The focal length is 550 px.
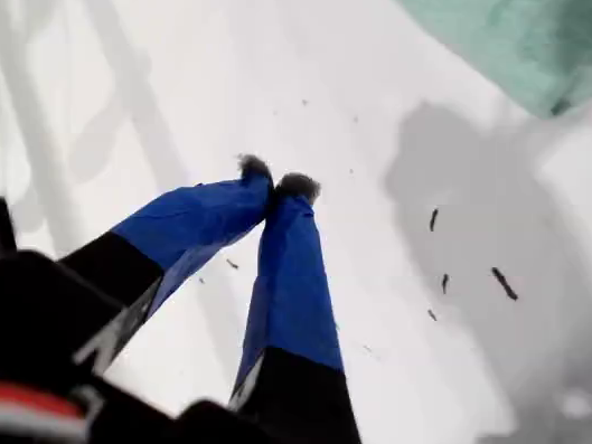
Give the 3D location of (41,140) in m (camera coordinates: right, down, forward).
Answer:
(-0.239, -0.077, 0.511)

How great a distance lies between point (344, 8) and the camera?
301 mm

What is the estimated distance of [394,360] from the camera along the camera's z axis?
0.294 metres

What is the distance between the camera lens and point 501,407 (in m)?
0.260

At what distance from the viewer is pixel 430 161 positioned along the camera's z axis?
0.277 metres

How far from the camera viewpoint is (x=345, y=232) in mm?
310

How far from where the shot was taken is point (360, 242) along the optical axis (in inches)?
11.96

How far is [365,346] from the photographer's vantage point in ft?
1.002

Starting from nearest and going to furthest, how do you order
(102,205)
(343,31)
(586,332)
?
(586,332), (343,31), (102,205)

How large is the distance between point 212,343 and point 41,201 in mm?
252

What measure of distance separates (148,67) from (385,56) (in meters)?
0.197

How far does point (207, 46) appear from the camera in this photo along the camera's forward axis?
14.42 inches

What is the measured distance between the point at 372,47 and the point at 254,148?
96 millimetres

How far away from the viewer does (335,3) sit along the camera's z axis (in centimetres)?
30.4

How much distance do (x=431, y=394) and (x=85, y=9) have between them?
0.394 m

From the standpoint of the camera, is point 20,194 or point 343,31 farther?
point 20,194

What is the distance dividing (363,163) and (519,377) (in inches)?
5.12

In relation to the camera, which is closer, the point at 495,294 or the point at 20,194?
the point at 495,294

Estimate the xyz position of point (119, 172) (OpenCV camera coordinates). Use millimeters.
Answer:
(-142, -40, 437)

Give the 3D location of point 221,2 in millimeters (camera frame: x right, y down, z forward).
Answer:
(-48, -140, 355)

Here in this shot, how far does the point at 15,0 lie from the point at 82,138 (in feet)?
0.559

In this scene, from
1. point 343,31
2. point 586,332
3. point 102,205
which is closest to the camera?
point 586,332
